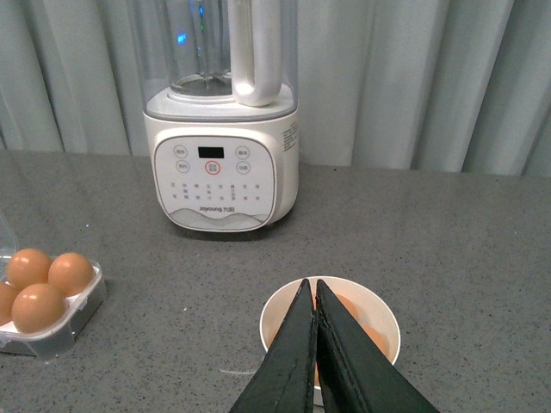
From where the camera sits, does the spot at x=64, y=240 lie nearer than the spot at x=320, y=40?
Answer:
yes
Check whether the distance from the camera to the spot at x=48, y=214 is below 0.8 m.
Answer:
yes
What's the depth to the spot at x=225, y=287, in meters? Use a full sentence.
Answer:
The distance between the lens and the spot at x=225, y=287 is 0.399 m.
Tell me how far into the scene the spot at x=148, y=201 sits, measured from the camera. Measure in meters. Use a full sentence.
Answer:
Relative to the camera, the spot at x=148, y=201 sits at a depth of 0.572 m.
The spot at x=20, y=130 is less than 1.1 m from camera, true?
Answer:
yes
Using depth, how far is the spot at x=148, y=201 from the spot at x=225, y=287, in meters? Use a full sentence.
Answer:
The spot at x=148, y=201 and the spot at x=225, y=287 are 0.254 m apart.
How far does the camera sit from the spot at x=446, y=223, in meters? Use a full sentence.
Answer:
Seen from the camera, the spot at x=446, y=223 lies at a depth of 0.515 m.
